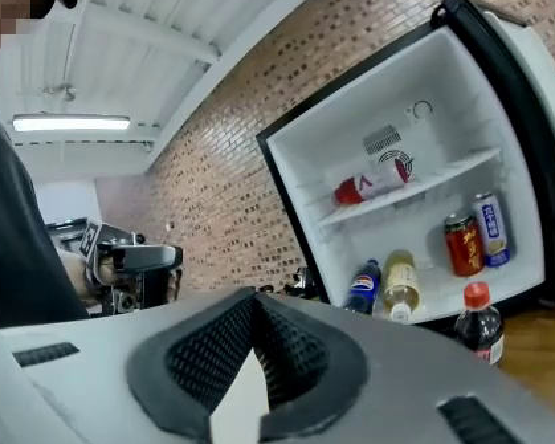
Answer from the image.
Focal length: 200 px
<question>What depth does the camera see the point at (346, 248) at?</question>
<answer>The point at (346, 248) sits about 0.55 meters away.</answer>
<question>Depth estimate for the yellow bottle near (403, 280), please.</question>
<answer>0.36 meters, roughly.</answer>
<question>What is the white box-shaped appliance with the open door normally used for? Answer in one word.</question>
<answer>Cooling</answer>
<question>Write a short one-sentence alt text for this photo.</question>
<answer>A robot gripper faces an open mini fridge with drinks inside, in front of a brick wall.</answer>
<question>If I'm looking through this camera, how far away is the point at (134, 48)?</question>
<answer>The depth is 1.16 meters.</answer>
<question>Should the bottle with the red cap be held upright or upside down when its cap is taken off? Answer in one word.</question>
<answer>Upright</answer>
